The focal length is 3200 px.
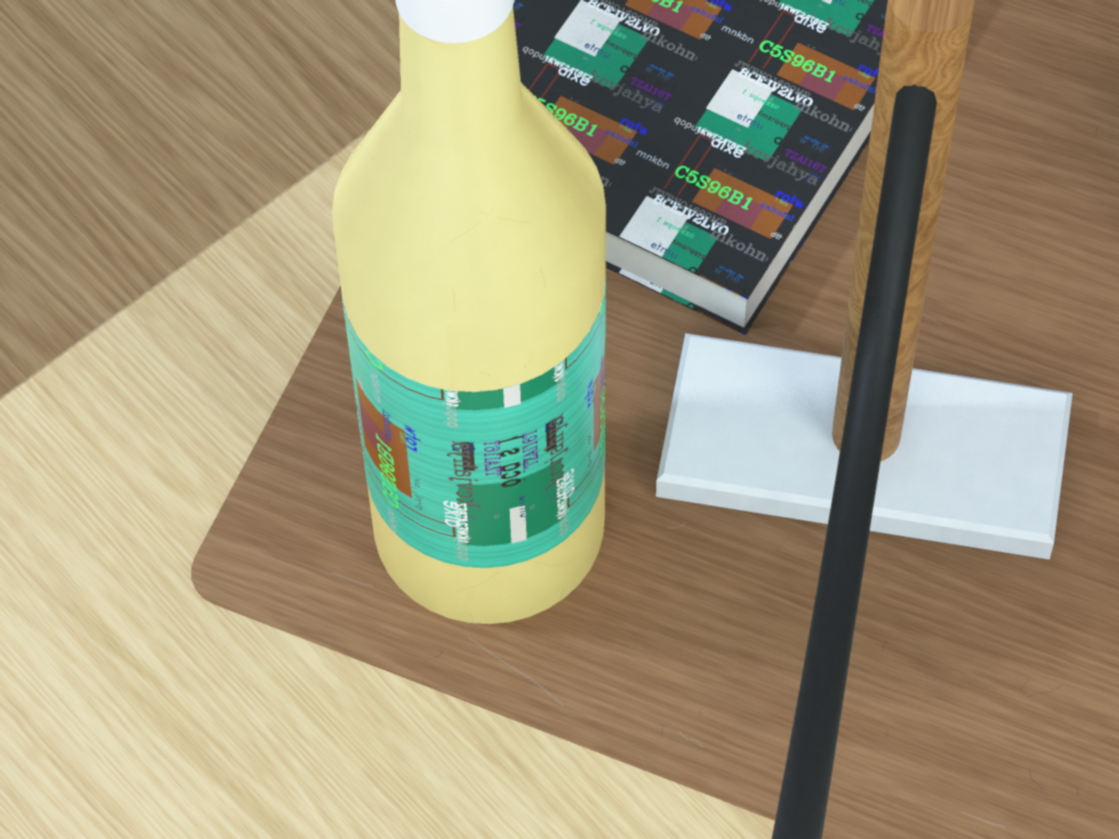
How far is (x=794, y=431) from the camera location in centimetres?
104.8

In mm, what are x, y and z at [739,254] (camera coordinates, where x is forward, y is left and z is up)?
(1071, -60, 55)

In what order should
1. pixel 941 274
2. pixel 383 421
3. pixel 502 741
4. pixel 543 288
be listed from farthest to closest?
1. pixel 941 274
2. pixel 502 741
3. pixel 383 421
4. pixel 543 288

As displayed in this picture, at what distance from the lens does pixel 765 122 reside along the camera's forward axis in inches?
43.21

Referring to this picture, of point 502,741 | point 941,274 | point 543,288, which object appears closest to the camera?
point 543,288

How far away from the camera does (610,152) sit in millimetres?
1092

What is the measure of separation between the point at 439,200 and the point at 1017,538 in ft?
0.90

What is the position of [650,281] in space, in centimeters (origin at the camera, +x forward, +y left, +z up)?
(109.3, -3.1, 4.7)

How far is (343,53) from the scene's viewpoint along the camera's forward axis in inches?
80.10

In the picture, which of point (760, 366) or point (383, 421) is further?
point (760, 366)

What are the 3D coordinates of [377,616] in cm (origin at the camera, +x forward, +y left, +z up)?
(103.3, 5.9, -6.4)

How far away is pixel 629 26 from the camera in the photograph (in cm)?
111.8

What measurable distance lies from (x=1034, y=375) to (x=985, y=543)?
70mm

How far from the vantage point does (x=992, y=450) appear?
3.424ft

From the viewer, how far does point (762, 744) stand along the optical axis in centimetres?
101.0

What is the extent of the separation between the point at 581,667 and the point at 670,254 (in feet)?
0.48

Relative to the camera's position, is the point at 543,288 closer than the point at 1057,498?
Yes

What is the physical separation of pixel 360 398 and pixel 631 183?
17.6cm

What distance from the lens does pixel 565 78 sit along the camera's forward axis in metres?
1.11

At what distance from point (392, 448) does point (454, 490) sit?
2.3cm

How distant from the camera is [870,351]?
888 mm

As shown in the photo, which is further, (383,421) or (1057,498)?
(1057,498)

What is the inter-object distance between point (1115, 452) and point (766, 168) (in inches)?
5.98
